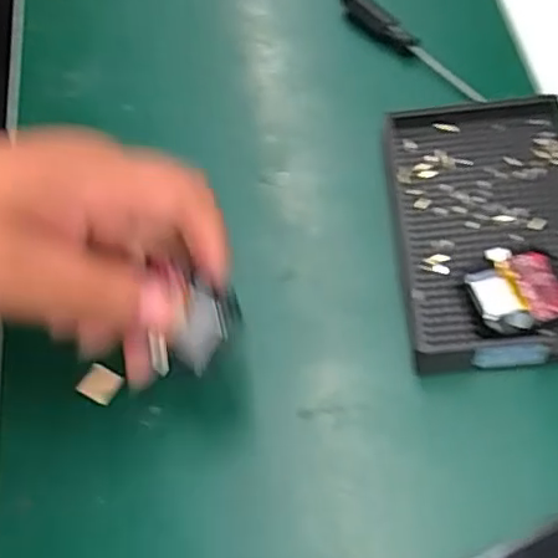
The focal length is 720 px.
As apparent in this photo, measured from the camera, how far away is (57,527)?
0.304 metres

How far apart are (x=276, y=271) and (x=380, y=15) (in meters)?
0.170

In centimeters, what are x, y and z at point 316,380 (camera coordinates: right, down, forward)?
(1.7, 4.7, 32.3)

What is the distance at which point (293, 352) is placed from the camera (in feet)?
1.101

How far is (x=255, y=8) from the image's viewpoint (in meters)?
0.452

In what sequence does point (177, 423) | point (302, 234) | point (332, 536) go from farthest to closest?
point (302, 234)
point (177, 423)
point (332, 536)

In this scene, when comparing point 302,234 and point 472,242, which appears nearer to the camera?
point 472,242

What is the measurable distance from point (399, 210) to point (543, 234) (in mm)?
68

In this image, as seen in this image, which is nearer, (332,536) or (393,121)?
(332,536)

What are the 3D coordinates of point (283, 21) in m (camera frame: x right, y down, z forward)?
(0.003, -0.156, 0.445)

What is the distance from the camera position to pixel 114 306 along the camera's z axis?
275mm

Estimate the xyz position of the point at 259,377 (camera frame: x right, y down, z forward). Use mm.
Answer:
(-9, 46, 329)

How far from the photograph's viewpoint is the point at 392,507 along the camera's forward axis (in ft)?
0.950

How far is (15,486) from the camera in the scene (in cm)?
31.4

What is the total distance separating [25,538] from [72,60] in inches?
11.09

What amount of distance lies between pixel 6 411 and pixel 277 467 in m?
0.126

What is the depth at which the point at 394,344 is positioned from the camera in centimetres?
32.6

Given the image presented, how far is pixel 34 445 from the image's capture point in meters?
0.321

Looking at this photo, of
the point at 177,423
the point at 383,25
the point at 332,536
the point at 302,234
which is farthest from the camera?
the point at 383,25

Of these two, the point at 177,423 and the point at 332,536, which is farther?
the point at 177,423

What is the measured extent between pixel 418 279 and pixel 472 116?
10.0 cm

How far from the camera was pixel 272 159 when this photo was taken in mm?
392

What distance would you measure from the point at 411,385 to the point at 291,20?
24.8 centimetres
